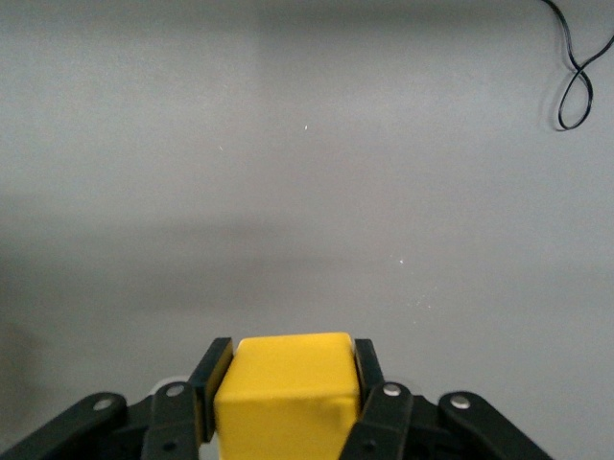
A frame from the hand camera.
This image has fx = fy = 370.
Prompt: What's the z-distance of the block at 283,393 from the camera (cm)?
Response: 12.2 centimeters

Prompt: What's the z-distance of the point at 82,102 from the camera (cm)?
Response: 50.6 centimeters

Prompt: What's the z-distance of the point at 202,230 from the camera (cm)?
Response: 54.8 centimeters

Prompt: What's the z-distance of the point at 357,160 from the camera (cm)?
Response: 51.0 centimeters

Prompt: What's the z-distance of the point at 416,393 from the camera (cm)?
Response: 60.7 centimeters

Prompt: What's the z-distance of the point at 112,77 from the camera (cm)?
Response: 49.5 centimeters

